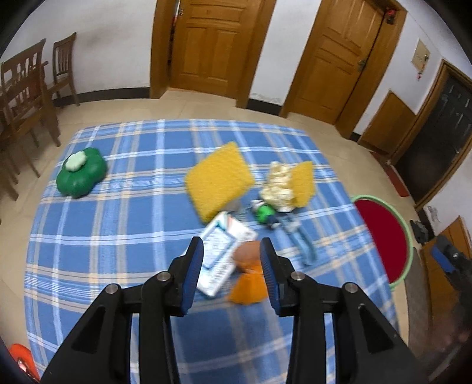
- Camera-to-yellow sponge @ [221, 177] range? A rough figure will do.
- In this image, the depth of the yellow sponge @ [221, 177] is roughly 0.21 metres.
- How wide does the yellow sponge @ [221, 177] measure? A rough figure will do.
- The estimated width of the yellow sponge @ [221, 177] is 0.08 metres.
